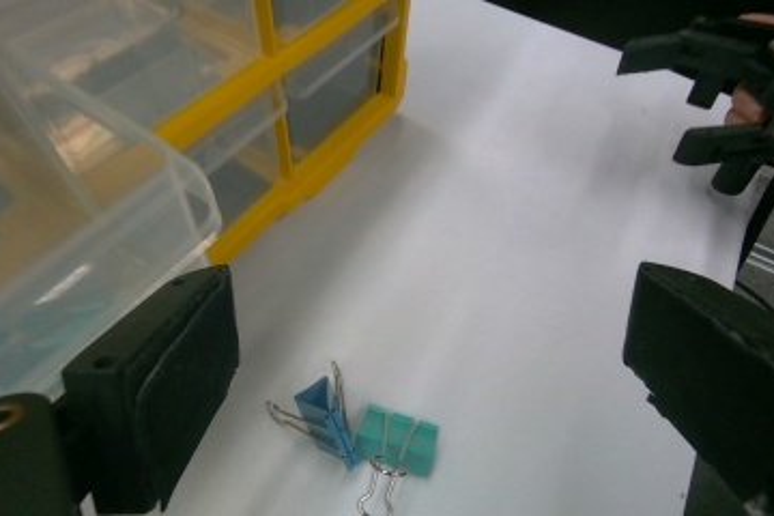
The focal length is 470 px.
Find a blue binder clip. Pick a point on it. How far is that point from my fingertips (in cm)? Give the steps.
Where the fingertips would meet: pixel (424, 289), depth ≈ 11.4 cm
Blue binder clip: pixel (319, 400), depth ≈ 23.4 cm
Forward = object depth - fingertip depth = 23.4 - 11.4 = 12.0 cm
Right of the fingertips ≈ -4.3 cm
Down from the fingertips ≈ 6.4 cm
Straight-line distance = sqrt(forward^2 + right^2 + down^2) = sqrt(12.0^2 + (-4.3)^2 + 6.4^2) = 14.3 cm
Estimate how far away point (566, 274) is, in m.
0.33
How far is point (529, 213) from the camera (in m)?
0.36
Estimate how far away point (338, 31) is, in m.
0.28
